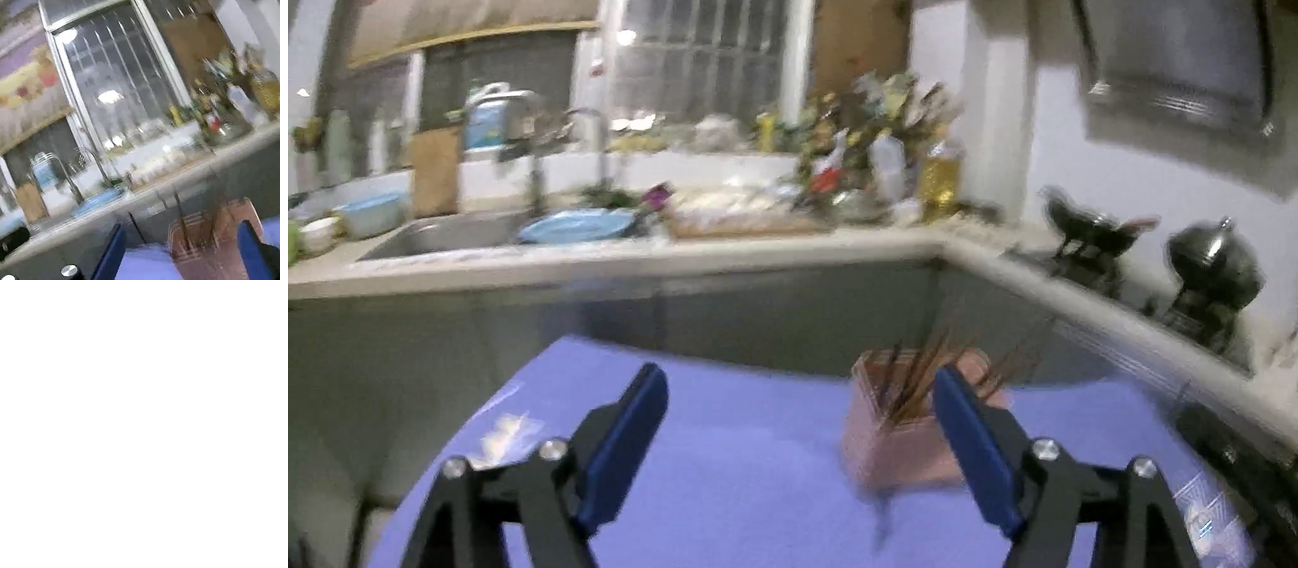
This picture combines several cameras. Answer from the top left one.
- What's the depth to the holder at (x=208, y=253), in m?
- 0.302m.
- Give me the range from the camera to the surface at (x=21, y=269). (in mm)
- 831mm.
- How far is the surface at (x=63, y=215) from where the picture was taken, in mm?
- 1195mm.
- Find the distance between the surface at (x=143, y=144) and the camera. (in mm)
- 1380mm.
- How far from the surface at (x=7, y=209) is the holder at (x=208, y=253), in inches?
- 63.9in.
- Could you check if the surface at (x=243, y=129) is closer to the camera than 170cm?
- Yes.
